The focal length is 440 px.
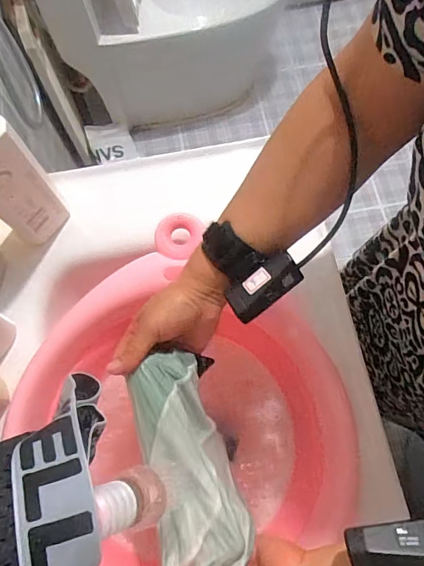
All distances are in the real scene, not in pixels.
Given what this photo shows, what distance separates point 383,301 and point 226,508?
1.078 feet

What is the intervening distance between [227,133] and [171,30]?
439mm

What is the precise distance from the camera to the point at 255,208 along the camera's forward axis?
401mm

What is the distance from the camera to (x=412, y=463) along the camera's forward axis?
3.075 feet

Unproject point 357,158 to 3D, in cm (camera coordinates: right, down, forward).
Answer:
(12.7, -10.7, 37.9)

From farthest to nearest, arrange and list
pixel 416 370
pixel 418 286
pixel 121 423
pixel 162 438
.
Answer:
pixel 121 423 → pixel 416 370 → pixel 418 286 → pixel 162 438

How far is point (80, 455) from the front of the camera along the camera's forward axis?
0.22m

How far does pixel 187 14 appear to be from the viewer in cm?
119.9

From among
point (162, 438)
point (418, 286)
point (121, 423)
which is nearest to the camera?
point (162, 438)

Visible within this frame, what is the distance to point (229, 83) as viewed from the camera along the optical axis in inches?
59.82

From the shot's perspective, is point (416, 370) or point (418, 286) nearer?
point (418, 286)

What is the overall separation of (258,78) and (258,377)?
1.29 meters

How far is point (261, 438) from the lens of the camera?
1.822 feet

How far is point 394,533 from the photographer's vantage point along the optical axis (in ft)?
0.95

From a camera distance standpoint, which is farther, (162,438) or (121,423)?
(121,423)

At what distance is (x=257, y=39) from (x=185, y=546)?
4.846 feet

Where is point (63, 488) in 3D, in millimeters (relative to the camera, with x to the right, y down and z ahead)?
(-69, 97, 207)

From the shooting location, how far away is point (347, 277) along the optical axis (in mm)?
730

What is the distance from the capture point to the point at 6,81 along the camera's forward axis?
37.88 inches

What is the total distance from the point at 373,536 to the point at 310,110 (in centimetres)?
32.5

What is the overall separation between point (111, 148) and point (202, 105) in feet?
1.19

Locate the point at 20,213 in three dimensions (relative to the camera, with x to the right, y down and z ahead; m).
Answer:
(-0.211, -0.076, 0.497)

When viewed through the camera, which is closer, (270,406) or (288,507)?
(288,507)
